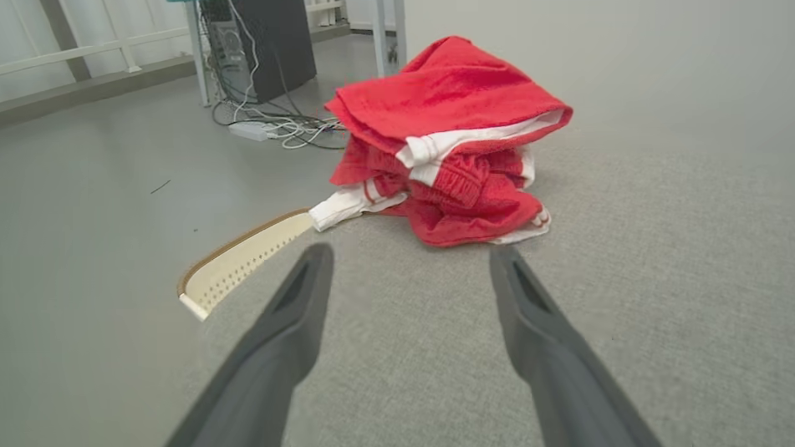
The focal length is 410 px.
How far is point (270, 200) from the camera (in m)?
1.10
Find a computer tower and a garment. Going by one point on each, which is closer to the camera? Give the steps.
Computer tower: pixel (270, 8), depth ≈ 156.9 cm
Garment: pixel (445, 121), depth ≈ 28.6 cm
Compare the depths: 28.6 < 156.9
Closer to the camera: garment
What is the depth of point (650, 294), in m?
0.24
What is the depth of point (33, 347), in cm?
69.2
